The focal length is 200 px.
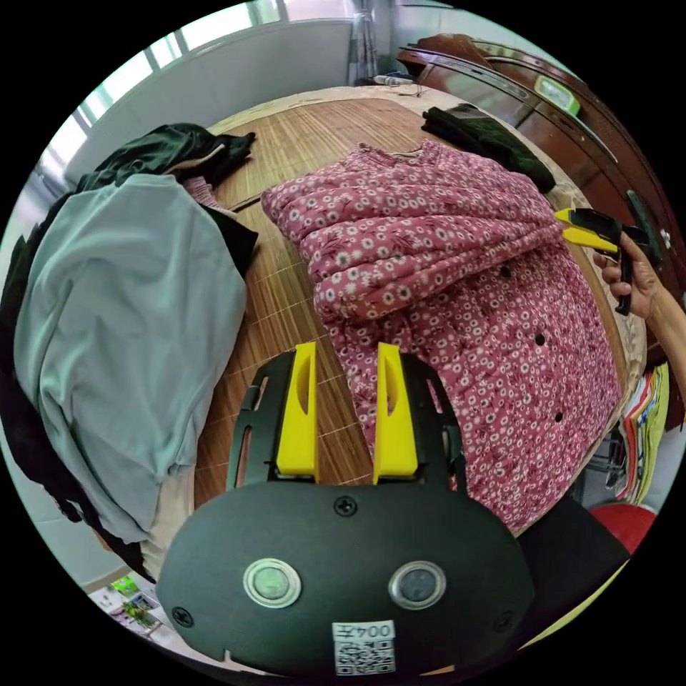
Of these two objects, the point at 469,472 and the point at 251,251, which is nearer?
the point at 469,472

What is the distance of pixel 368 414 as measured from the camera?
0.215 meters

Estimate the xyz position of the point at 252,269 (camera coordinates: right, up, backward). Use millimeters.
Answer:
(-147, 127, -288)

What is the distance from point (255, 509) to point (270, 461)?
2.0 centimetres

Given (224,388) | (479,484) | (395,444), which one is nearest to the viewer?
(395,444)

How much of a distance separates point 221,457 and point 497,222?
0.516 m

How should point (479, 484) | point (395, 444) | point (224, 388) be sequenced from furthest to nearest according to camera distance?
1. point (224, 388)
2. point (479, 484)
3. point (395, 444)

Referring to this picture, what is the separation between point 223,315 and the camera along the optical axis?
236 mm

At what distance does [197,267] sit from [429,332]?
0.304 meters

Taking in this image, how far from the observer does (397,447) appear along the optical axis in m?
0.068

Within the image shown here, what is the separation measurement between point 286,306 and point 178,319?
0.481ft

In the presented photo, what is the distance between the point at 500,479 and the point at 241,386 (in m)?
0.386

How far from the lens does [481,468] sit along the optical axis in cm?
19.6

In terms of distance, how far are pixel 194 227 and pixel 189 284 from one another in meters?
0.081

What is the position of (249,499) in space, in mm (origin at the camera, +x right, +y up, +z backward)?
(-28, -43, -45)

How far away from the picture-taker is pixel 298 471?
6.2 cm

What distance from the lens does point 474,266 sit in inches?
7.63

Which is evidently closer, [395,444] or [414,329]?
[395,444]

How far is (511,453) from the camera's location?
7.64 inches

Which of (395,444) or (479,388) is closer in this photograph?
(395,444)

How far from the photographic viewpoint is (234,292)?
0.793 ft

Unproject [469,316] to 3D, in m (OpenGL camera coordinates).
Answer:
(0.157, 0.042, -0.225)

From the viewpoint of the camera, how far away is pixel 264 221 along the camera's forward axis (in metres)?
0.302
